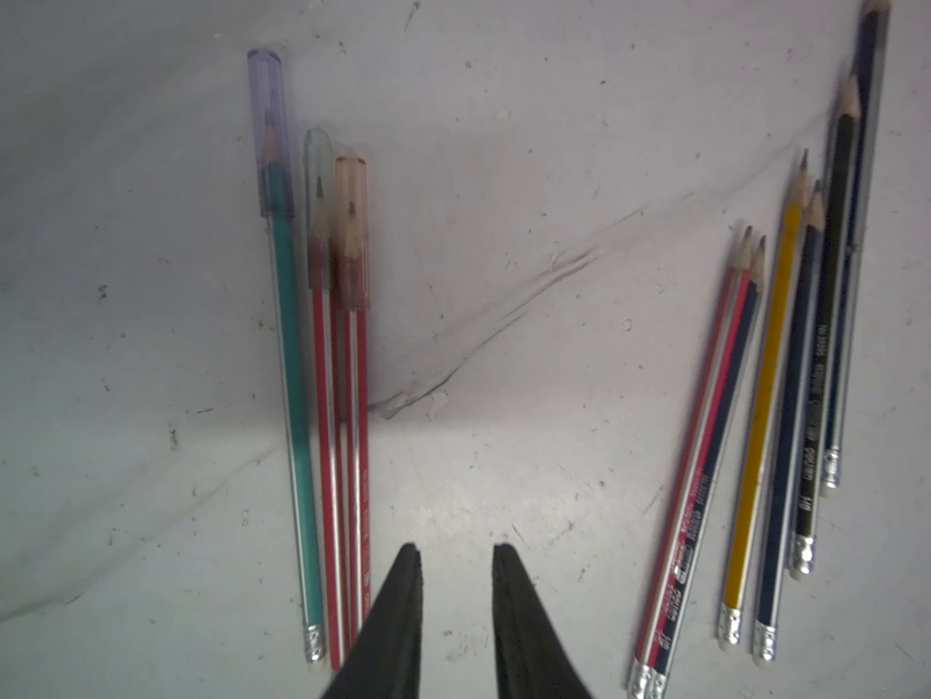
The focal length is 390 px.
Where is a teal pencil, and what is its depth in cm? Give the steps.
Location: (265, 69)
Edges: (263, 49), (315, 661)
Size in the image = √((315 - 263)² + (661 - 49)²) = 614 px
Physical size ≈ 20.7 cm
Distance = focal length · physical size / size in the image = 390 · 20.7 / 614 = 13.1 cm
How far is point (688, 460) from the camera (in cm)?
15.4
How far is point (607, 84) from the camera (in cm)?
13.8
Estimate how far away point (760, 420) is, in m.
0.153
